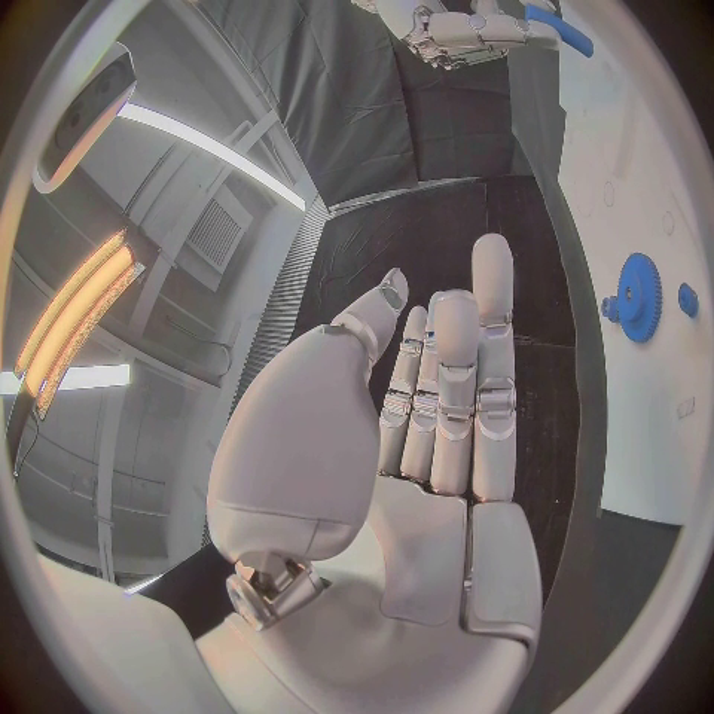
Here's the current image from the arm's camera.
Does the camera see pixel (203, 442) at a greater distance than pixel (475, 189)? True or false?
true
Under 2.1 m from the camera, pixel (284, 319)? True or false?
true
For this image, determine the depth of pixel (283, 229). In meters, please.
1.518
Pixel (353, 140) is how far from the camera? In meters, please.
0.850
